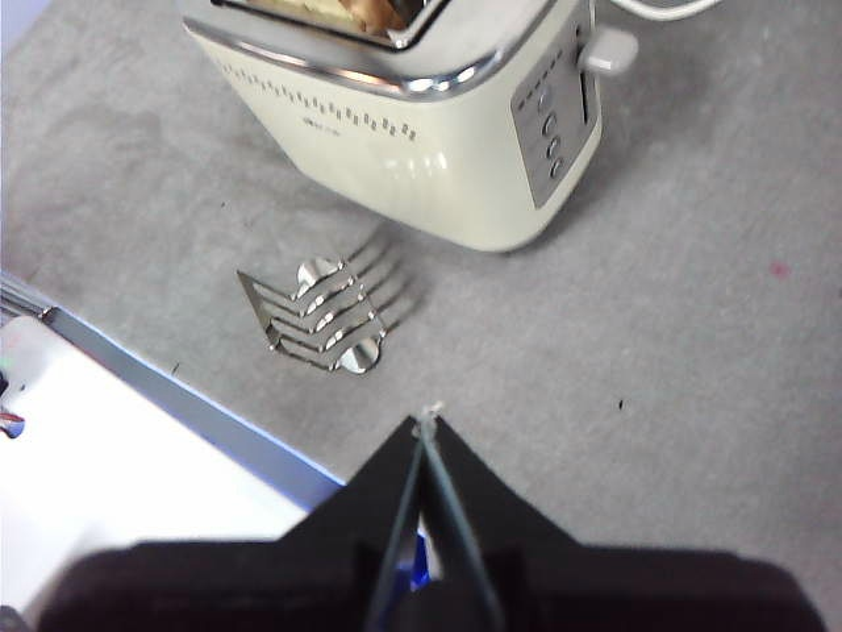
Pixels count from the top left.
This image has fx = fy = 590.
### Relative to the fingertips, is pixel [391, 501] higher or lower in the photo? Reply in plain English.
Pixel [391, 501] is lower in the photo.

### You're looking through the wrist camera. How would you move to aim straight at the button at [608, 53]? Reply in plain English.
That's 9.5 centimetres to the right and 8.7 centimetres up.

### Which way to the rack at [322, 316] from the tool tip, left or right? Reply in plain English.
That's left.

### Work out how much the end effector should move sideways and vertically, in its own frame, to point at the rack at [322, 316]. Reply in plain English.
In the tool frame, pointing the fingers straight at the rack at [322, 316] calls for a shift of 8.4 centimetres to the left and 9.8 centimetres down.

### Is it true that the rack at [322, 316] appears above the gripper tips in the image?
Yes.

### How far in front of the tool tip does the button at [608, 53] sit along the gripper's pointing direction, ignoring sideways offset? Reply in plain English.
23.2 centimetres forward.

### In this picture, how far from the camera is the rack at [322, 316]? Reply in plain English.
Its depth is about 46.6 centimetres.

